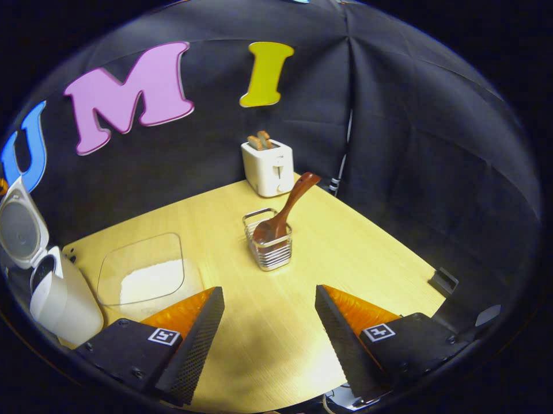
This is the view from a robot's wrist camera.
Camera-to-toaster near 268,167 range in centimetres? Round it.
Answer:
About 52 centimeters.
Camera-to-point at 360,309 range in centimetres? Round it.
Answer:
About 9 centimeters.
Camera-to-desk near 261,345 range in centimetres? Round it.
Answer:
About 23 centimeters.
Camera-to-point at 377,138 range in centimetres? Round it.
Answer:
About 58 centimeters.
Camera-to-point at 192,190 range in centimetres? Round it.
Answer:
About 63 centimeters.
